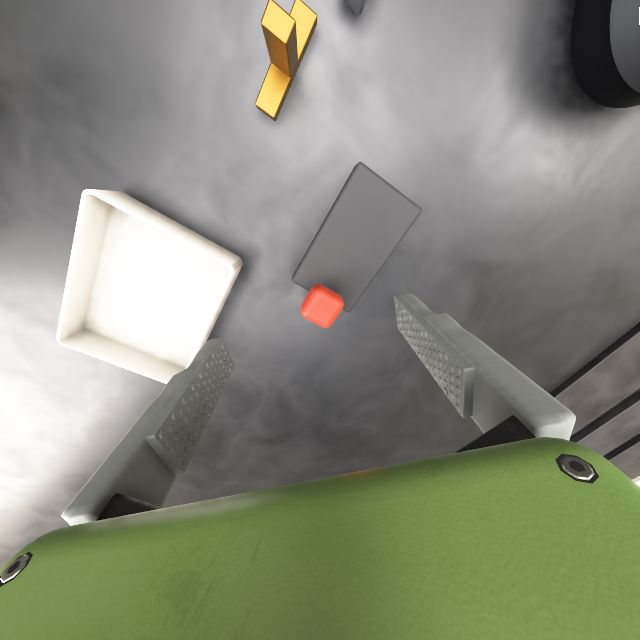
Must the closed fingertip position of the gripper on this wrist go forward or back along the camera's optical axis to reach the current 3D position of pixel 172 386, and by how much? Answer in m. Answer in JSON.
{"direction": "back", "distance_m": 0.040}

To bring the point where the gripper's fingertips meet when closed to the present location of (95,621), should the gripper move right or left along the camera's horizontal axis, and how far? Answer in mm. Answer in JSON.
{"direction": "left", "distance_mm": 25}

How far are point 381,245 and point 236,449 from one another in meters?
0.292

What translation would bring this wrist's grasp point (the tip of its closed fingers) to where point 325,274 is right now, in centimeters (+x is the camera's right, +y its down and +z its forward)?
(1.1, -4.5, 5.1)

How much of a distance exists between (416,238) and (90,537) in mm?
226

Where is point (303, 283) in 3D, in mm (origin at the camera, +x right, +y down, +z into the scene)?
(-14, -30, 199)

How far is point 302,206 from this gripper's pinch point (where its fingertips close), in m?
0.103

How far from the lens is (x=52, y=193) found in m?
0.173

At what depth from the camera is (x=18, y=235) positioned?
0.184m

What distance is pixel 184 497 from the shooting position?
33.8 centimetres

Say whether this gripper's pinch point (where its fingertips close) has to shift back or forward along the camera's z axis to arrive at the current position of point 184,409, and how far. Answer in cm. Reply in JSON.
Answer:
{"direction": "back", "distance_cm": 4.7}

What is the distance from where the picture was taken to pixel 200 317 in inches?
8.51

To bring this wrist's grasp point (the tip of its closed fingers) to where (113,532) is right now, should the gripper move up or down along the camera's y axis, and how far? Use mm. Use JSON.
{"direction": "down", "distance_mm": 31}

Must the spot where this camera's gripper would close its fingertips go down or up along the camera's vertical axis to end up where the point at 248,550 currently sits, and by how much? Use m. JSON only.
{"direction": "down", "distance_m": 0.027}

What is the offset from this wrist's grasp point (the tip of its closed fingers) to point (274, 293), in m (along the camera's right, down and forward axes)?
(-0.035, -0.032, 0.068)

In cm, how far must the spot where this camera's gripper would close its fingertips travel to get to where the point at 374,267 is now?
8.8

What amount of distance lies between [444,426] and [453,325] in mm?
264

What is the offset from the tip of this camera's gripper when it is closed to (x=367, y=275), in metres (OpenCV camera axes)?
(0.045, -0.045, 0.053)

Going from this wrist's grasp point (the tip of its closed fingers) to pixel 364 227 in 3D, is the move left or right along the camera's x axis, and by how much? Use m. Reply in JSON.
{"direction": "right", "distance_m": 0.040}

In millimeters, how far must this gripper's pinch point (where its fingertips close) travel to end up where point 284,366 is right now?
115
